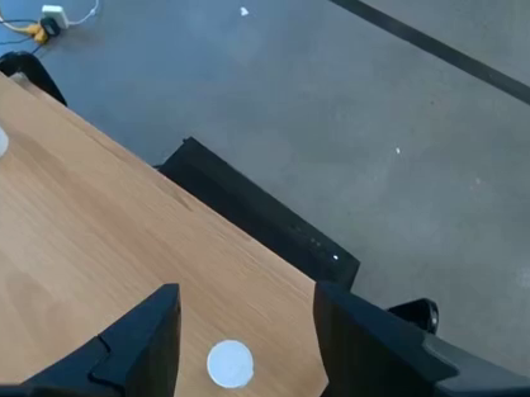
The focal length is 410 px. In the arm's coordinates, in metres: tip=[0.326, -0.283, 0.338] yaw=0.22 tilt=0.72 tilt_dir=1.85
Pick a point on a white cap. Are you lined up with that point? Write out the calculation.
White cap: pixel (230, 363)
Going straight down, the gripper lands at: (246, 344)
Gap right in the picture: about -0.009 m
Gap up in the picture: about -0.010 m
Picture right, in the arm's axes = (cos(yaw), sin(yaw)) = (cos(0.22), sin(0.22)) = (0.976, 0.218)
Picture up, in the arm's axes = (-sin(yaw), cos(yaw)) = (-0.218, 0.976)
Move = gap right * picture right + gap up * picture up = -0.009 * (0.976, 0.218) + (-0.010) * (-0.218, 0.976) = (-0.007, -0.012) m
New position = tip + move = (0.326, -0.283) + (-0.007, -0.012) = (0.319, -0.295) m
Length of the move = sqrt((-0.007)^2 + (-0.012)^2) = 0.014 m
Lined up (within 0.02 m)? 0.014 < 0.02, so yes
